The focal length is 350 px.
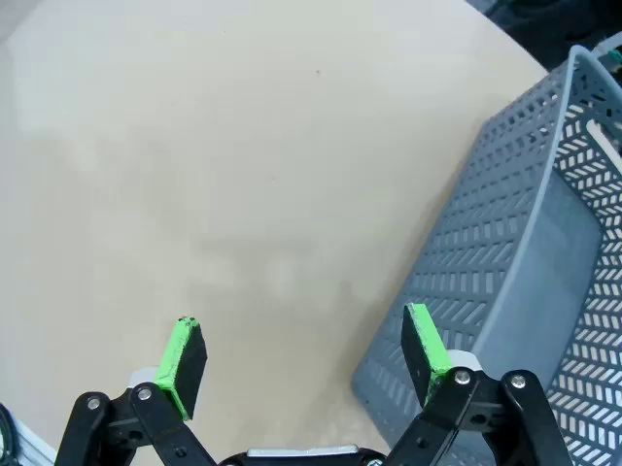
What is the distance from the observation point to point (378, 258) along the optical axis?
0.841ft

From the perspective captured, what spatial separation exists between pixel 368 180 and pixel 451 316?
0.127m

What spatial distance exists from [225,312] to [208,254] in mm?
41

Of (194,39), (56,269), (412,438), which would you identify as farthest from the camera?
(194,39)

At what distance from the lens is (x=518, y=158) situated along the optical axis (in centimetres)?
18.6

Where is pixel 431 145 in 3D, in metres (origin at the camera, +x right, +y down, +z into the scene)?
(0.100, -0.080, 0.272)

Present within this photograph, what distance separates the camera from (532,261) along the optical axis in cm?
27.9

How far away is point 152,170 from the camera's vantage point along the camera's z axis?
0.234 meters

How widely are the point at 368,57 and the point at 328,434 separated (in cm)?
30.7

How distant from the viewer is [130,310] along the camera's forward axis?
8.82 inches

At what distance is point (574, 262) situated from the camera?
0.289 m

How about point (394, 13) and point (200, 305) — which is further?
point (394, 13)

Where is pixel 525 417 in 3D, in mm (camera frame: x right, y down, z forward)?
(58, 47, 73)

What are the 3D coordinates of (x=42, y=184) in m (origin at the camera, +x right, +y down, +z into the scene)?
(-0.211, -0.045, 0.218)

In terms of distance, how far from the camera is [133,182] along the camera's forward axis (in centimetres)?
23.1

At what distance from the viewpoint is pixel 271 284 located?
242 mm

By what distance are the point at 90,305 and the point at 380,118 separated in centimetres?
26.4

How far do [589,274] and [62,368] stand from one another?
50.0cm

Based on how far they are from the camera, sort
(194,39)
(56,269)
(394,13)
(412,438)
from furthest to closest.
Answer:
(394,13) → (194,39) → (56,269) → (412,438)

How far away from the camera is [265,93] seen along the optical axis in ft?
0.829

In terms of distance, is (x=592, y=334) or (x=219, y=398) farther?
(x=592, y=334)

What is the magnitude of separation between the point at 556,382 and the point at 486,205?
0.728ft

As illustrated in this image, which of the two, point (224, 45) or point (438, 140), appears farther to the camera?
point (438, 140)
